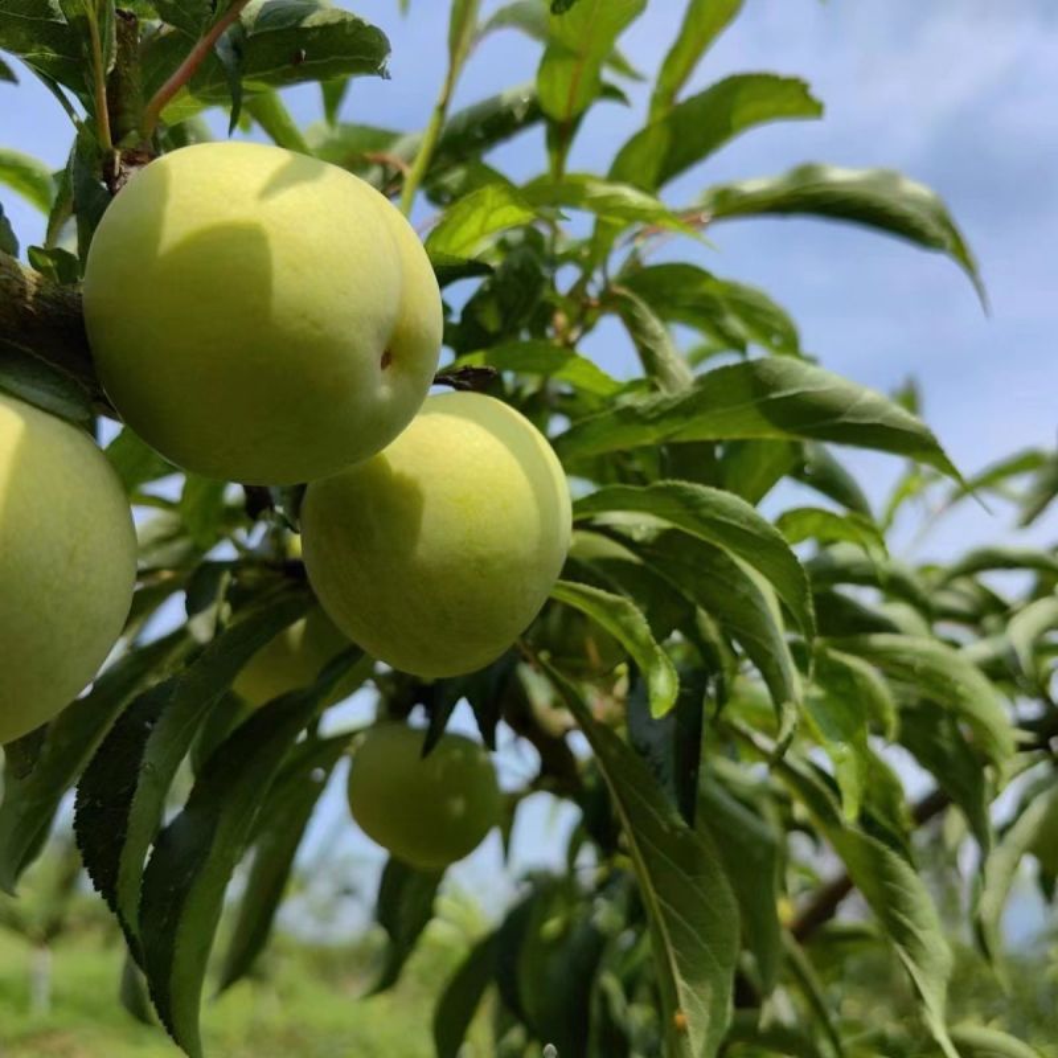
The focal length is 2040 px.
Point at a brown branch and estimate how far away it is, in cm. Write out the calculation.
Position in the image: (845, 882)
Edge pixels: (794, 934), (944, 792)
Apparent size = sqrt((944 - 794)**2 + (934 - 792)**2) = 207 px
True size ~ 6.4 cm
Depth = focal length * true size / apparent size = 2040 * 6.4 / 207 = 63.1 cm
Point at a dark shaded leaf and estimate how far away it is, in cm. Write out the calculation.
Position in the image: (849, 205)
Edge pixels: (709, 189), (960, 232)
Apparent size = sqrt((960 - 709)**2 + (232 - 189)**2) = 255 px
True size ~ 6.0 cm
Depth = focal length * true size / apparent size = 2040 * 6.0 / 255 = 48.0 cm
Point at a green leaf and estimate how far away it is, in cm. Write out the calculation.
Position in the image: (758, 413)
Edge pixels: (560, 437), (913, 417)
Apparent size = sqrt((913 - 560)**2 + (437 - 417)**2) = 354 px
True size ~ 7.2 cm
Depth = focal length * true size / apparent size = 2040 * 7.2 / 354 = 41.5 cm
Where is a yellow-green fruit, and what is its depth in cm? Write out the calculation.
Position in the image: (259, 312)
Edge pixels: (101, 222), (421, 402)
Apparent size = sqrt((421 - 101)**2 + (402 - 222)**2) = 367 px
True size ~ 5.9 cm
Depth = focal length * true size / apparent size = 2040 * 5.9 / 367 = 32.8 cm
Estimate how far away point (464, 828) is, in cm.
49.3
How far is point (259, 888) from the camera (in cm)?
53.8
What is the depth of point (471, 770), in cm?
50.2
